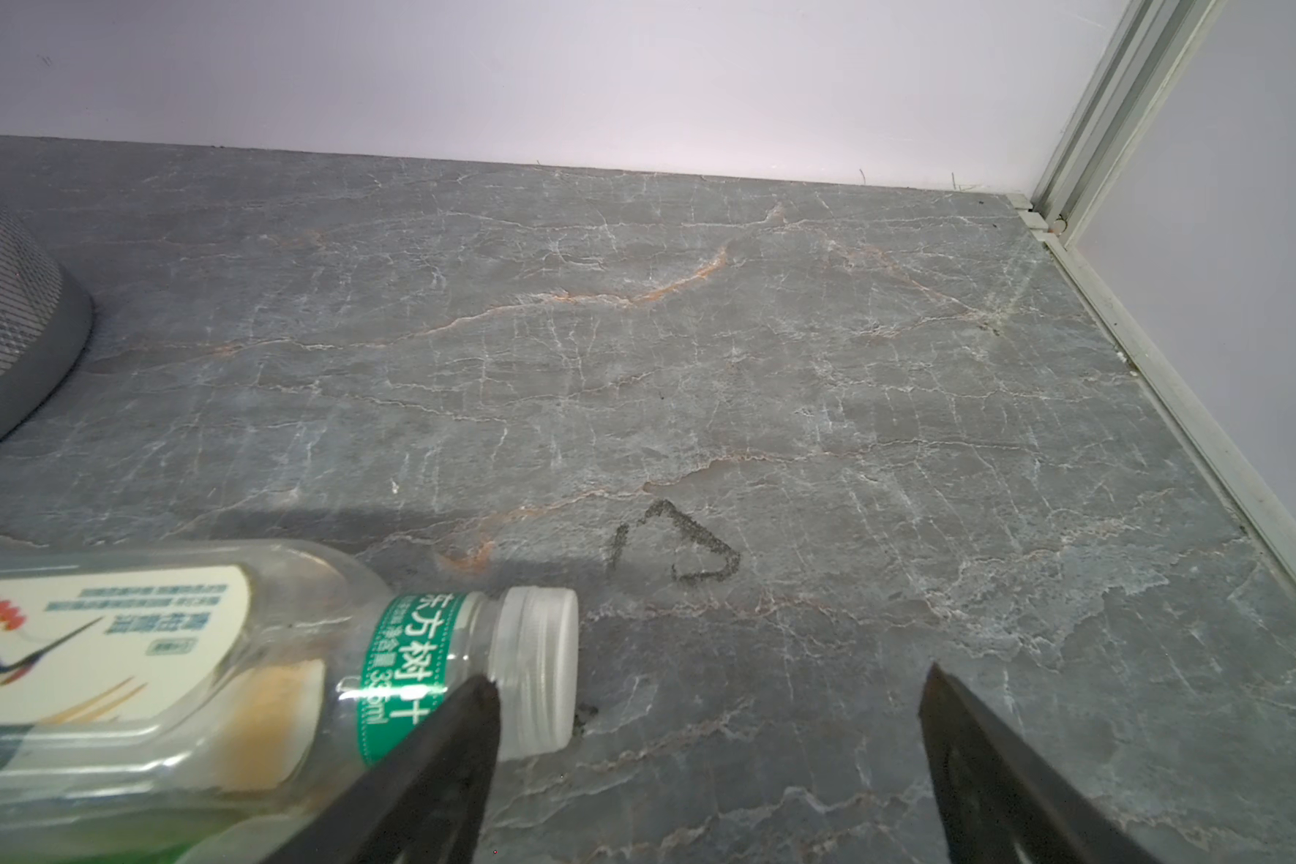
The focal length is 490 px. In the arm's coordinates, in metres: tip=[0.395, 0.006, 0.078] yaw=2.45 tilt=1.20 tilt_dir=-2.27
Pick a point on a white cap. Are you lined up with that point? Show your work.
White cap: at (538, 617)
Where the gripper would land, going straight down: (701, 772)
Error right in the image ≈ -0.043 m
Error up in the image ≈ 0.027 m
Image right, in the arm's axes = (cos(yaw), sin(yaw)) = (cos(2.45), sin(2.45)) = (-0.770, 0.638)
Image up, in the arm's axes = (-sin(yaw), cos(yaw)) = (-0.638, -0.770)
Move = error right * image right + error up * image up = -0.043 * (-0.770, 0.638) + 0.027 * (-0.638, -0.770) = (0.016, -0.048) m
New position = tip + move = (0.395, 0.006) + (0.016, -0.048) = (0.411, -0.042) m
Length of the move = sqrt(0.016^2 + (-0.048)^2) = 0.051 m
Lined up (within 0.02 m)? 0.051 >= 0.02, so no
